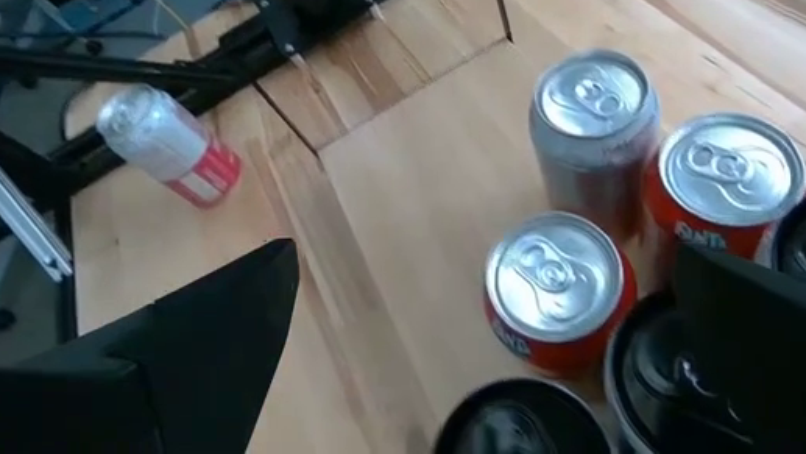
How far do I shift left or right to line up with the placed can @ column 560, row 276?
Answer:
Right 33 mm.
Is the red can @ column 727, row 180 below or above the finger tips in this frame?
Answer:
Above.
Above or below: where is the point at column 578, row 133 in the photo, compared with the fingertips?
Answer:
Above.
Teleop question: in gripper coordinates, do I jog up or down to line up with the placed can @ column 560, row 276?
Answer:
Down.
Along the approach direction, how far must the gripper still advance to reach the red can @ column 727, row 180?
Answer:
95 mm.
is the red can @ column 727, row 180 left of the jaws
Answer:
Nope.
